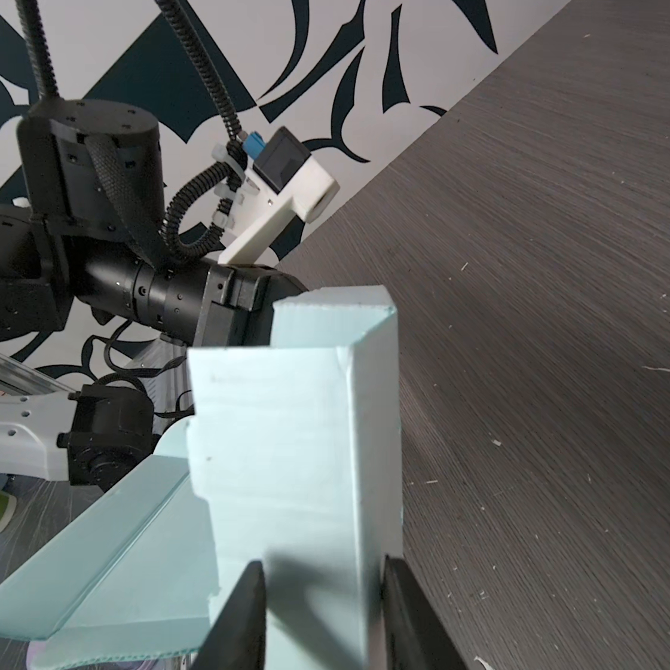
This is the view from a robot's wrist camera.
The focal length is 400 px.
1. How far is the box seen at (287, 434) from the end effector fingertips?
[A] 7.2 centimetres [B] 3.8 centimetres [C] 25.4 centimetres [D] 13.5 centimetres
B
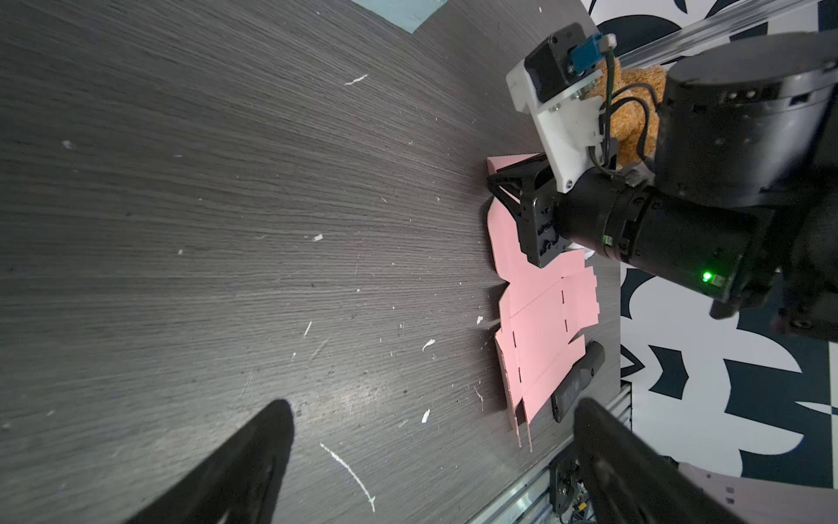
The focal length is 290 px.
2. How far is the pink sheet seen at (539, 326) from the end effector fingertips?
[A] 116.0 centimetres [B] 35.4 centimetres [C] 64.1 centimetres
B
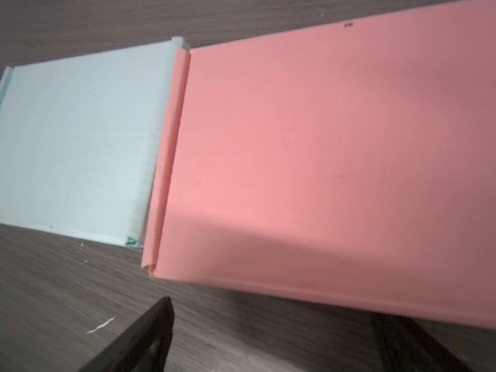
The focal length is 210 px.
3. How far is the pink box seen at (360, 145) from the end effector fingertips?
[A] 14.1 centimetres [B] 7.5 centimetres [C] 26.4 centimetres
B
